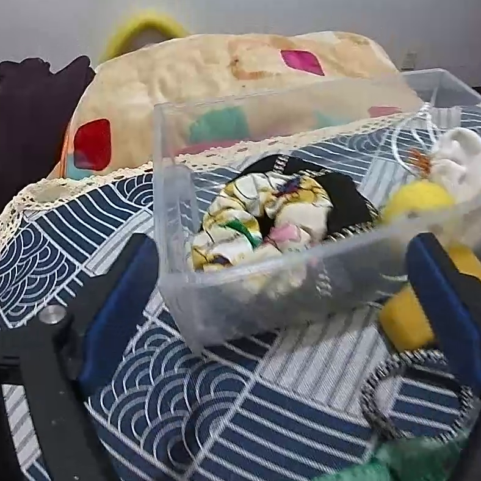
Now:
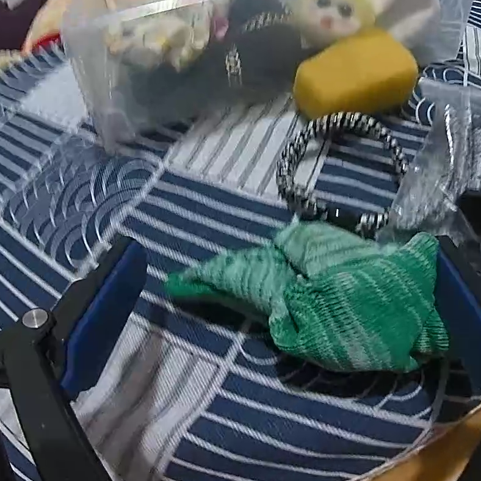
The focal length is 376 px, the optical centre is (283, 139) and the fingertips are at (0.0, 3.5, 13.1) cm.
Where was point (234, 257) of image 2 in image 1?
[342, 474]
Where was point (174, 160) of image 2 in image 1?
[264, 374]
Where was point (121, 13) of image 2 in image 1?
[224, 273]
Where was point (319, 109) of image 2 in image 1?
[404, 344]
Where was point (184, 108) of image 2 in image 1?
[272, 322]
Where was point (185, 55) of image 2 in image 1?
[281, 289]
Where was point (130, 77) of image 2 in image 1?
[225, 306]
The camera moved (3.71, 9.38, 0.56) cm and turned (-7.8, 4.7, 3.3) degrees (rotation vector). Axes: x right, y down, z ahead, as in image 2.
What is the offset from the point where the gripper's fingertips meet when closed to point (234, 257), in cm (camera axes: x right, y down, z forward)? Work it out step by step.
Match in image 1: (342, 474)
Lens distortion: too large to triangulate
Estimated depth: about 11.9 cm
Right of the camera: about -1.6 cm
Down from the camera: about 3.9 cm
From the fingertips = (right, down, depth) - fingertips = (-1.6, 3.9, 11.9) - (0.0, 3.5, 13.1) = (-1.6, 0.4, -1.2) cm
Is that point where the fingertips would close? yes
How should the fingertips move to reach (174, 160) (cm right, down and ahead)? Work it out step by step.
Match in image 1: (264, 374)
Lens distortion: too large to triangulate
Estimated depth: about 18.8 cm
Right of the camera: about -5.6 cm
Down from the camera: about 1.1 cm
From the fingertips = (right, down, depth) - fingertips = (-5.6, 1.1, 18.8) - (0.0, 3.5, 13.1) = (-5.6, -2.4, 5.7) cm
Is that point where the fingertips would close? no
